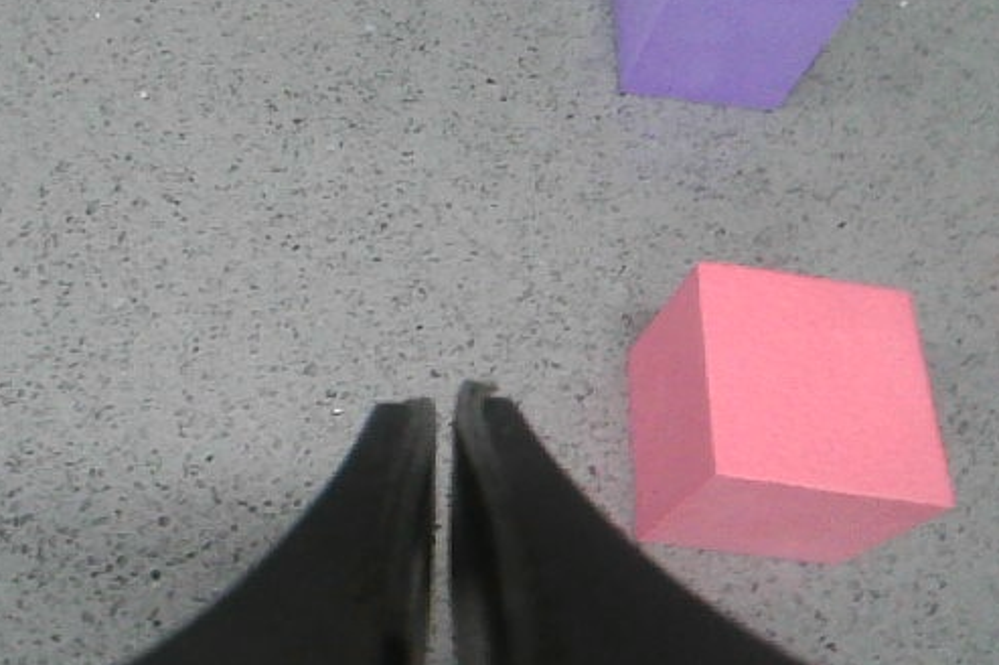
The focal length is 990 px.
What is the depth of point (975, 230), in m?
0.362
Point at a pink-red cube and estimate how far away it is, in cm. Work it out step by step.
Pixel: (787, 440)
Edge pixels: (631, 412), (933, 412)
Apparent span = 933 - 631 = 302 px
Actual span ≈ 8.0 cm
Distance = focal length × actual span / apparent span = 990 × 8.0 / 302 = 26.2 cm
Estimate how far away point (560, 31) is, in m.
0.382
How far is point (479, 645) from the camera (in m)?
0.092
